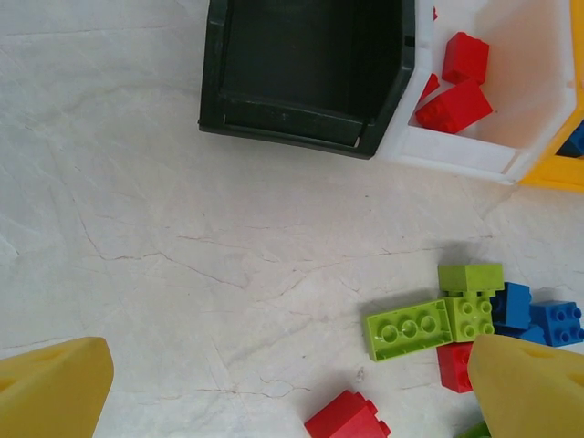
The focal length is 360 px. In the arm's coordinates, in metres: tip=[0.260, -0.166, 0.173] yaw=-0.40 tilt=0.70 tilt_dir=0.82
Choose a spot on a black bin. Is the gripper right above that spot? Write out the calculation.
Black bin: at (301, 128)
Spot straight below the gripper: (225, 317)
Offset right in the image ≈ 0.042 m
Offset up in the image ≈ 0.121 m
Image right, in the arm's axes = (cos(yaw), sin(yaw)) = (cos(-0.40), sin(-0.40)) = (0.921, -0.389)
Image up, in the arm's axes = (-sin(yaw), cos(yaw)) = (0.389, 0.921)
Move = offset right × image right + offset up × image up = 0.042 × (0.921, -0.389) + 0.121 × (0.389, 0.921) = (0.086, 0.095) m
Goal = tip + move = (0.260, -0.166) + (0.086, 0.095) = (0.346, -0.071) m
Distance to move = √(0.086² + 0.095²) = 0.128 m
Lined up (within 0.02 m)? 0.128 ≥ 0.02, so no
